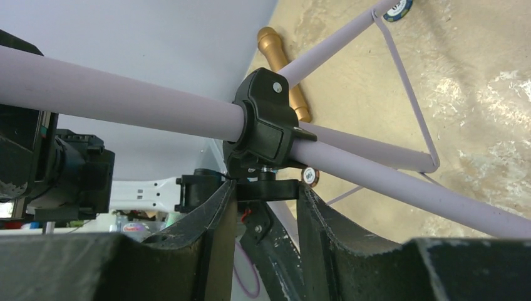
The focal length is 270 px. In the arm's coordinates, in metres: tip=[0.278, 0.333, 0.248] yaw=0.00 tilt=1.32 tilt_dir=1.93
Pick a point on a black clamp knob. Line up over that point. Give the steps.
Black clamp knob: at (268, 187)
Where the gripper would land: (448, 222)
Offset right in the picture ≈ 0.007 m (measured parallel to the ground, though from here the point appears left of the landing spot)
Offset up in the picture ≈ 0.007 m
Picture right, in the arm's axes = (cos(yaw), sin(yaw)) = (cos(0.00), sin(0.00)) = (1.000, 0.000)
Picture up, in the arm's axes = (-sin(yaw), cos(yaw)) = (0.000, 1.000)
Move = offset right · picture right + offset up · picture up = 0.007 · (1.000, 0.000) + 0.007 · (0.000, 1.000) = (0.007, 0.007) m
Goal = tip + move = (0.278, 0.333) + (0.007, 0.007) = (0.285, 0.340) m
Length of the move = √(0.007² + 0.007²) = 0.010 m
Already lined up (within 0.02 m)? 0.010 < 0.02, so yes
